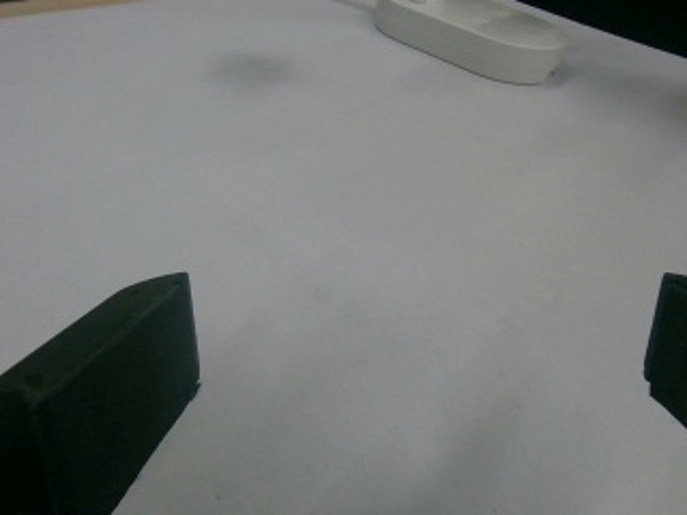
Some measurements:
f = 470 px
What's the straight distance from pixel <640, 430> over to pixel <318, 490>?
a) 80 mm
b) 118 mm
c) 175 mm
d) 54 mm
b)
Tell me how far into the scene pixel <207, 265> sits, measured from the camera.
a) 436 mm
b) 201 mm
b)
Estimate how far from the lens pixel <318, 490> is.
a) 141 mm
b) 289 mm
a)
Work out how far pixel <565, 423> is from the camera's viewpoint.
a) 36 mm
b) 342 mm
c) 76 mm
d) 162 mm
d)
